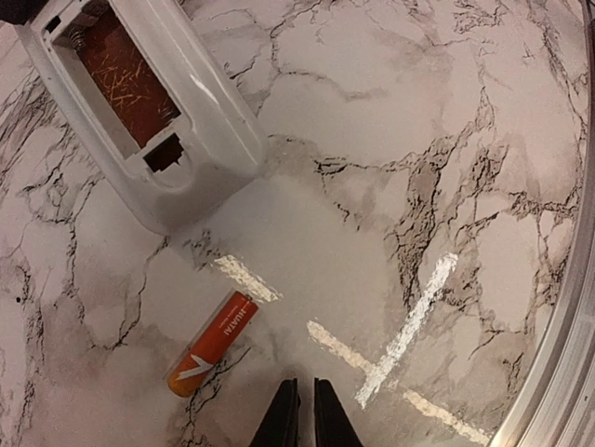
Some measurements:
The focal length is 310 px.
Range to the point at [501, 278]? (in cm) about 11.9 centimetres
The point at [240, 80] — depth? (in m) about 0.140 metres
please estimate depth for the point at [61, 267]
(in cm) about 10.9 centimetres
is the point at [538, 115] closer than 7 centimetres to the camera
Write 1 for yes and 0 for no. 0
